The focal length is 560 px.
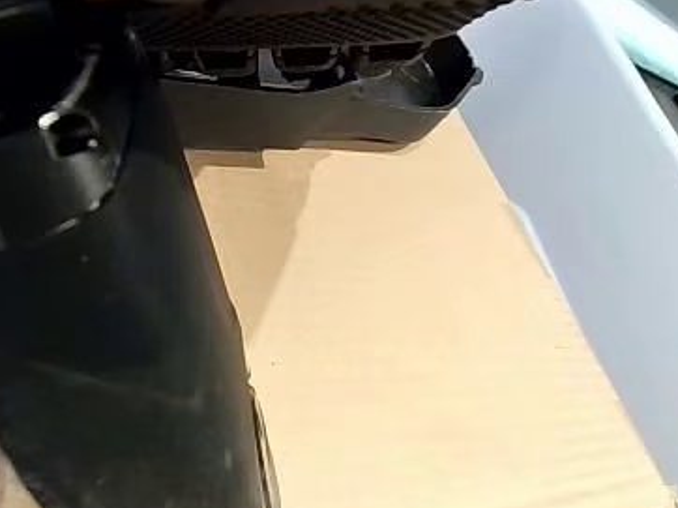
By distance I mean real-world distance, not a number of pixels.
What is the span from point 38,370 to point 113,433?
14mm

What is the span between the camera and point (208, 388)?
0.255 feet

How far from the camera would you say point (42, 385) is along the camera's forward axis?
2.54 inches

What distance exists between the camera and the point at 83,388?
0.067m

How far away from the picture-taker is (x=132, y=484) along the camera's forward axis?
0.256ft

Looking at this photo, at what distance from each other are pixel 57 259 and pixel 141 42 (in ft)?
0.091

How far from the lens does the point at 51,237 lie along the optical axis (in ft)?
0.180

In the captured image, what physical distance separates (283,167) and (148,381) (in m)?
0.127

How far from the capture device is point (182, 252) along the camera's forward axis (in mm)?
70

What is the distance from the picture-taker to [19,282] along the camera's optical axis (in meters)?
0.056

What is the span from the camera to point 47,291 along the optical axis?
0.058 m

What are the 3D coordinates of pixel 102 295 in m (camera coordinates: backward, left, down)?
(-0.061, 0.026, 0.005)

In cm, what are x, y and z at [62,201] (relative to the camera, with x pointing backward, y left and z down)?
(-5.4, 2.8, -0.5)

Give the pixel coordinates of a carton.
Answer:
[403,310]
